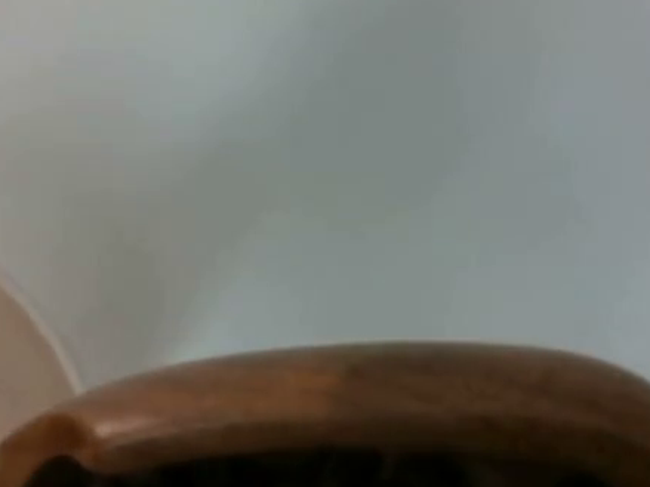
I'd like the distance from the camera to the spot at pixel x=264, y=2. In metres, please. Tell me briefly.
I'd estimate 0.409 meters.
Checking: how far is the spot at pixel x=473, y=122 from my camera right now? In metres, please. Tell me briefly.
Looks like 0.410 meters.
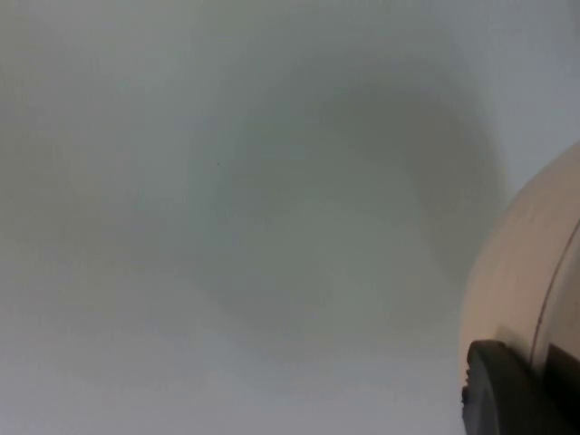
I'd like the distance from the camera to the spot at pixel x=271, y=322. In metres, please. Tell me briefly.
I'd estimate 0.237 meters.
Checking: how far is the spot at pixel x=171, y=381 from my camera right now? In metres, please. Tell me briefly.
Looks like 0.227 meters.
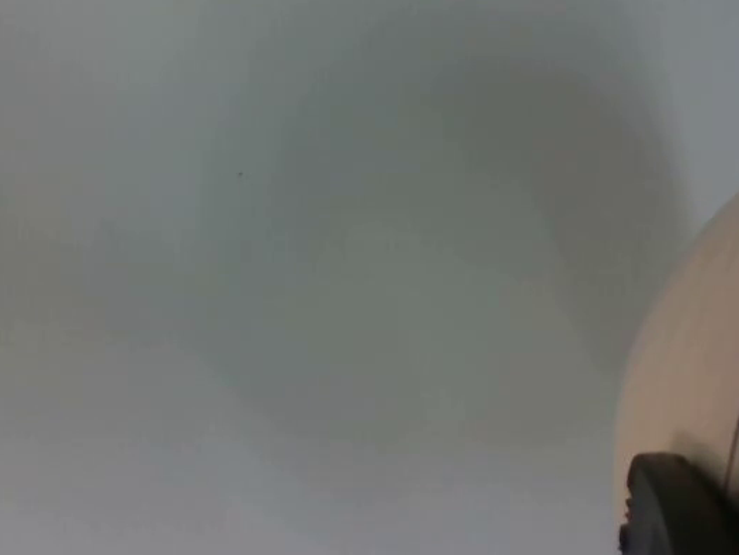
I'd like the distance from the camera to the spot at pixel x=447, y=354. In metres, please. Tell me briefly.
I'd estimate 0.245 meters.
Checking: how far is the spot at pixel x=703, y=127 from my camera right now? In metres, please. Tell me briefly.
Looks like 0.264 meters.
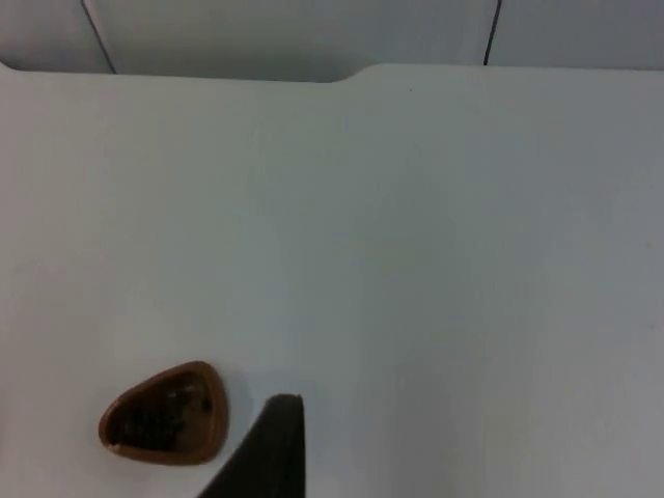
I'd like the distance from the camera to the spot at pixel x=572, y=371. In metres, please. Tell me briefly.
I'd estimate 0.499 meters.
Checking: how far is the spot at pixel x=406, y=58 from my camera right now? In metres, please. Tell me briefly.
Looks like 0.655 meters.
